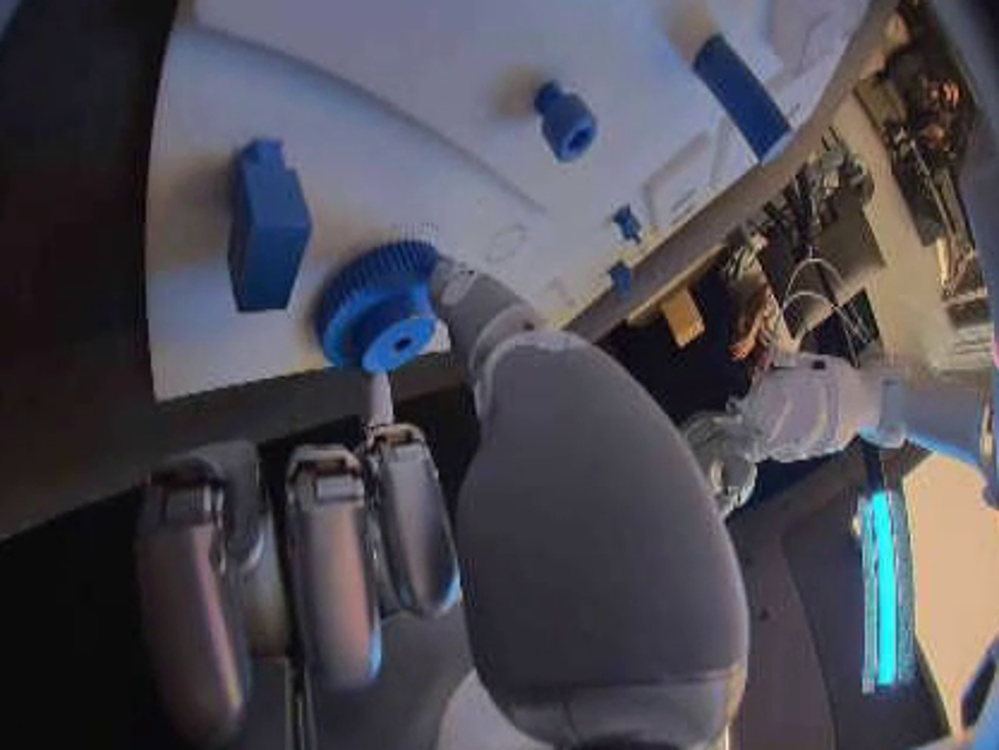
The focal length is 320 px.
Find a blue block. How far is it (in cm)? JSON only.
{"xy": [271, 228], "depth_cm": 4.9}
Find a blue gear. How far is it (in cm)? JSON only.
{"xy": [374, 317], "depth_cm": 12.1}
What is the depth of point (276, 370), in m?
0.133
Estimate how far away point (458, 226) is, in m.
0.123
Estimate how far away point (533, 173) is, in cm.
9.9
